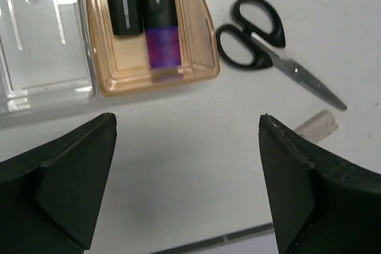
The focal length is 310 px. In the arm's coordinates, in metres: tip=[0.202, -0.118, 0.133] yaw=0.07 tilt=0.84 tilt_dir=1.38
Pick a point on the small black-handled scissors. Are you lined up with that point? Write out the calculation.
Small black-handled scissors: at (255, 43)
Spot straight below the gripper: (152, 94)
Gap right in the picture ≈ 0.091 m
Gap up in the picture ≈ 0.044 m
Picture right, in the arm's axes = (cos(yaw), sin(yaw)) = (cos(0.07), sin(0.07)) = (0.998, 0.070)
Picture up, in the arm's axes = (-sin(yaw), cos(yaw)) = (-0.070, 0.998)
Move = gap right × picture right + gap up × picture up = 0.091 × (0.998, 0.070) + 0.044 × (-0.070, 0.998) = (0.088, 0.050) m
New position = tip + move = (0.202, -0.118) + (0.088, 0.050) = (0.290, -0.068) m
Distance to move = √(0.088² + 0.050²) = 0.101 m
Lined up (within 0.02 m)? 0.101 ≥ 0.02, so no
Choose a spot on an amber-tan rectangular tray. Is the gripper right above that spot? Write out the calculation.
Amber-tan rectangular tray: at (201, 43)
Spot straight below the gripper: (152, 94)
Gap right in the picture ≈ 0.034 m
Gap up in the picture ≈ 0.042 m
Picture right, in the arm's axes = (cos(yaw), sin(yaw)) = (cos(0.07), sin(0.07)) = (0.998, 0.070)
Picture up, in the arm's axes = (-sin(yaw), cos(yaw)) = (-0.070, 0.998)
Move = gap right × picture right + gap up × picture up = 0.034 × (0.998, 0.070) + 0.042 × (-0.070, 0.998) = (0.031, 0.044) m
New position = tip + move = (0.202, -0.118) + (0.031, 0.044) = (0.233, -0.074) m
Distance to move = √(0.031² + 0.044²) = 0.054 m
Lined up (within 0.02 m)? 0.054 ≥ 0.02, so no
